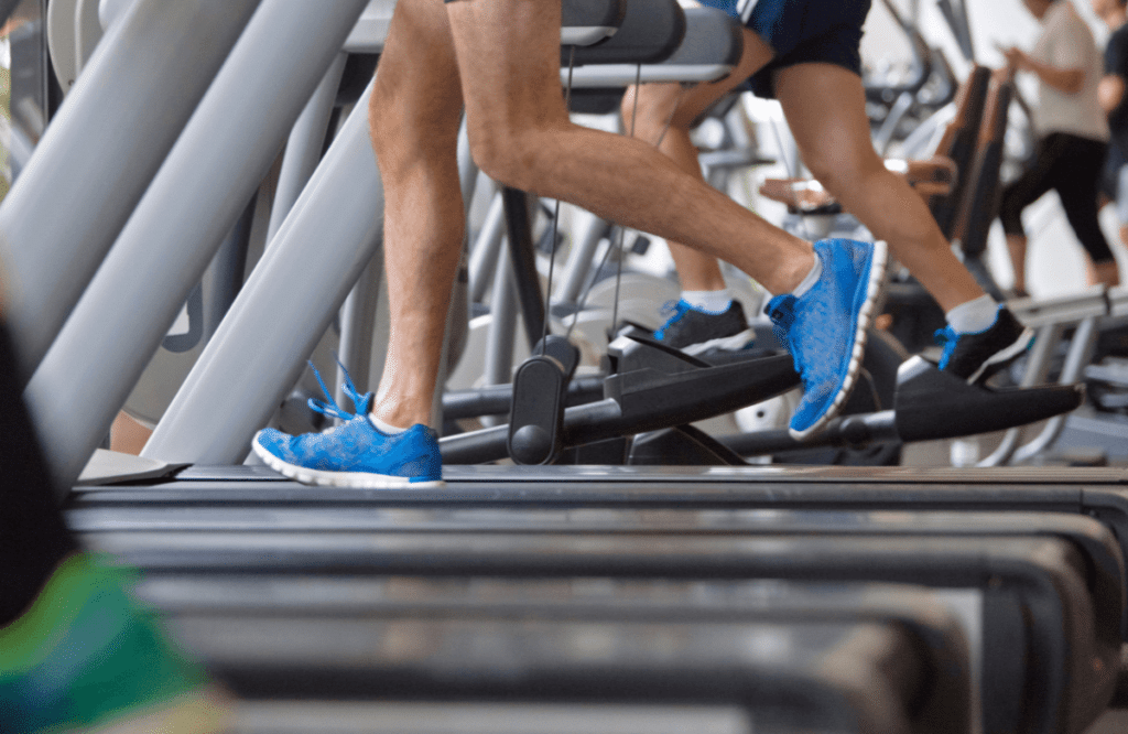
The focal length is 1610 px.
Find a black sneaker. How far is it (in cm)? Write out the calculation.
Location: (984, 348)
Edges: (940, 364), (1033, 330)
Size in the image = √((1033 − 940)² + (364 − 330)²) = 99 px
Physical size ≈ 17.7 cm
Distance = focal length × physical size / size in the image = 1610 × 17.7 / 99 = 287.8 cm
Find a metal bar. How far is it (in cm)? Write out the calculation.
Location: (281, 305)
Edges: (190, 461), (362, 3)
Size in the image = √((362 − 190)² + (461 − 3)²) = 489 px
Physical size ≈ 76.7 cm
Distance = focal length × physical size / size in the image = 1610 × 76.7 / 489 = 252.5 cm
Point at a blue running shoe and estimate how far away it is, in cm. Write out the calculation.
Location: (831, 327)
Edges: (801, 439), (853, 241)
Size in the image = √((853 − 801)² + (439 − 241)²) = 205 px
Physical size ≈ 30.6 cm
Distance = focal length × physical size / size in the image = 1610 × 30.6 / 205 = 240.3 cm
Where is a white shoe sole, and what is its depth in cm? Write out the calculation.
Location: (857, 341)
Edges: (805, 439), (887, 246)
Size in the image = √((887 − 805)² + (439 − 246)²) = 210 px
Physical size ≈ 31.4 cm
Distance = focal length × physical size / size in the image = 1610 × 31.4 / 210 = 240.7 cm
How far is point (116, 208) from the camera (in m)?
1.879
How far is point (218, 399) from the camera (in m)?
2.492
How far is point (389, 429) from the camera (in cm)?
232.8
